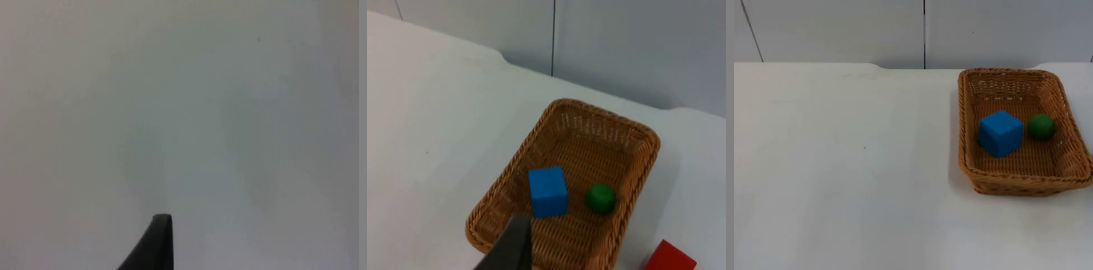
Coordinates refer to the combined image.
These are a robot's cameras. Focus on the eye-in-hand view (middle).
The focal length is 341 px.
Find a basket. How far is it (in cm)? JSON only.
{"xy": [583, 163], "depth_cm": 56.9}
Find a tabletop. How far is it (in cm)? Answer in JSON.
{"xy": [435, 112], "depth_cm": 65.1}
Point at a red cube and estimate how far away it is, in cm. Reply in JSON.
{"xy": [670, 257], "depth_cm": 43.4}
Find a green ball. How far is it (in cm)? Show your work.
Pixel: (600, 198)
Opposite edges: (600, 182), (600, 213)
Apparent size = 213 - 182 = 31 px
True size: about 4.4 cm
Depth = focal length * true size / apparent size = 341 * 4.4 / 31 = 48.4 cm
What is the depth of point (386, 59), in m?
0.743
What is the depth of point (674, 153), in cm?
60.0
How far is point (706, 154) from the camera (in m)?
0.600
